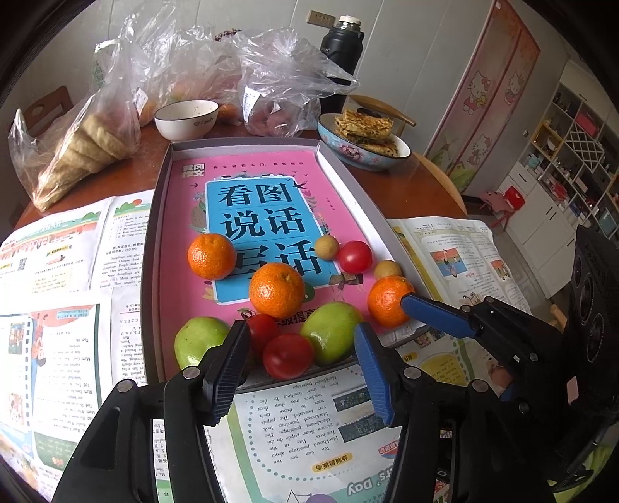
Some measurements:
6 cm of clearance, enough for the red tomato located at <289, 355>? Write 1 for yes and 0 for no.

1

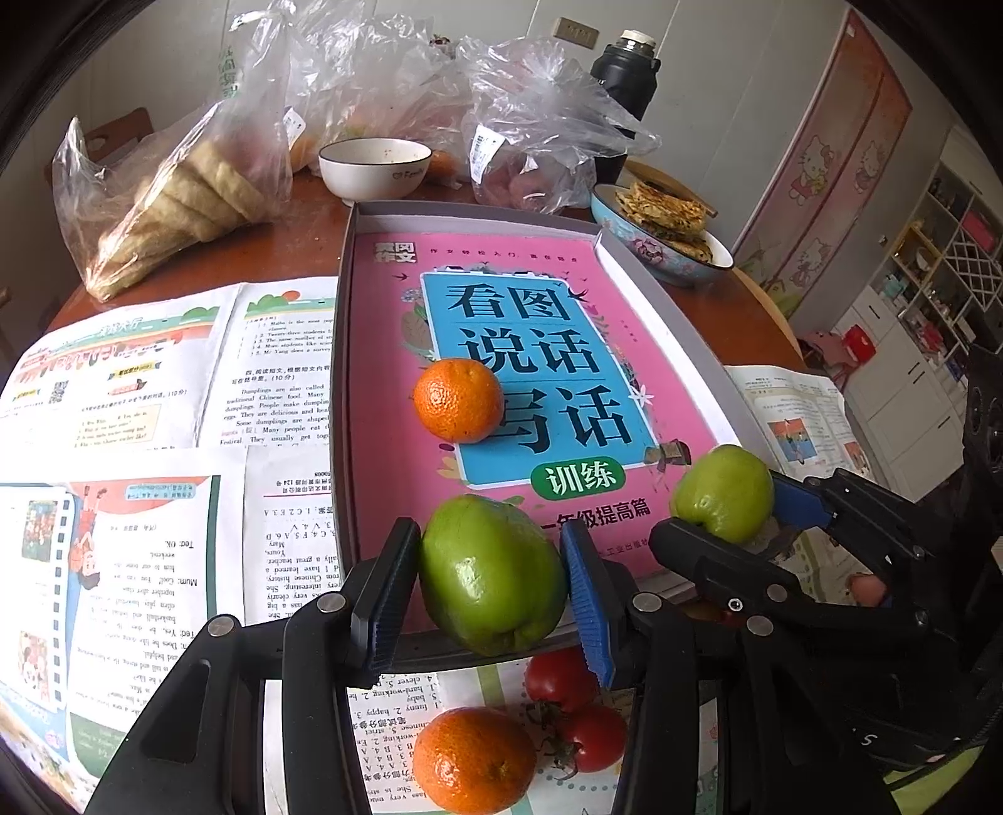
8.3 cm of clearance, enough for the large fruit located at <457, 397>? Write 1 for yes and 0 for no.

1

